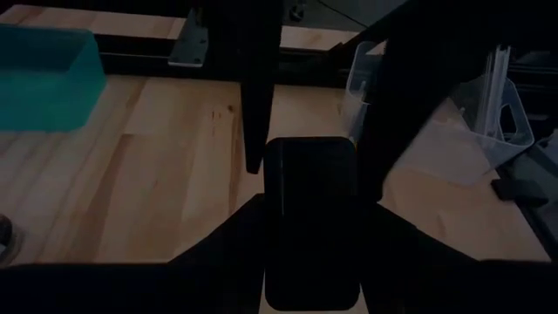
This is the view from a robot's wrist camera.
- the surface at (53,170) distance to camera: 0.304 m
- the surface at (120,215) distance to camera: 0.278 m
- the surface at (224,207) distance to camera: 0.295 m
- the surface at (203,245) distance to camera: 0.066 m
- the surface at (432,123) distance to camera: 0.292 m
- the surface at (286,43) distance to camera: 0.510 m
